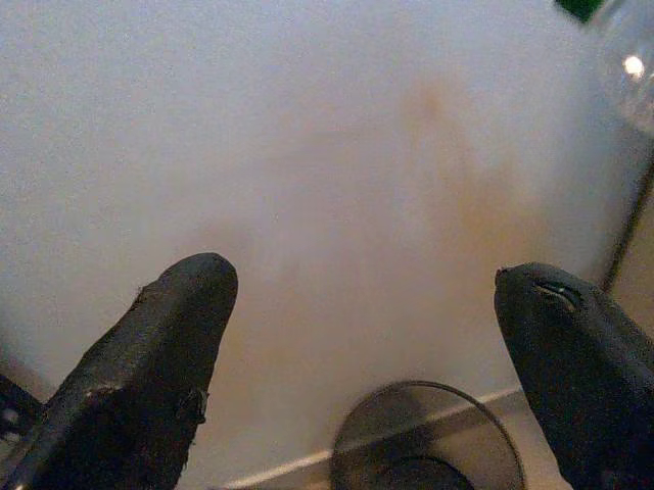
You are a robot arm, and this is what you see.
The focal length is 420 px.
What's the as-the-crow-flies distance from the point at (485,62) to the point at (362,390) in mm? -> 499
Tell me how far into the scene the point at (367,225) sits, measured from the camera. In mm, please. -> 449
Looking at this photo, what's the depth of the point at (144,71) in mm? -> 302
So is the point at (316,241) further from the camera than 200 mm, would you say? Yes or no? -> Yes
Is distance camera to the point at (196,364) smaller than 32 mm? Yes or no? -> No
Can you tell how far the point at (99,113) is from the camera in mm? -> 310
